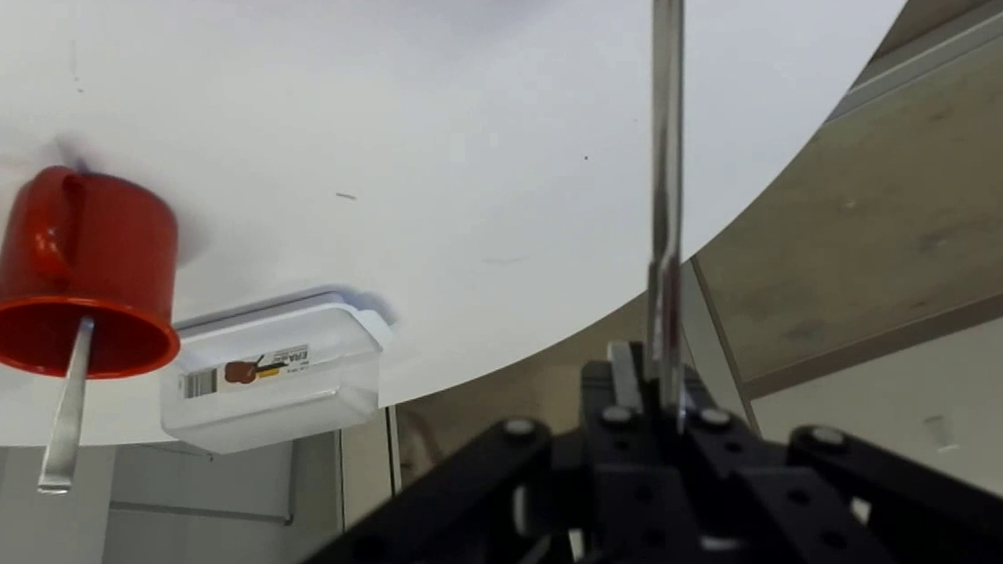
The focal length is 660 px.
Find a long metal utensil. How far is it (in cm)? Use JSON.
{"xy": [666, 169], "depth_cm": 14.1}
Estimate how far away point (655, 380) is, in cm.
14.6
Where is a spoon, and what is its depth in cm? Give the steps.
Pixel: (67, 411)
Edges: (53, 493), (88, 318)
Apparent span = √((88 − 53)² + (493 − 318)²) = 178 px
Physical span ≈ 9.8 cm
Distance = focal length × physical span / apparent span = 660 × 9.8 / 178 = 36.3 cm
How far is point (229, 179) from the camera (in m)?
0.352
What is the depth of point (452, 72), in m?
0.314
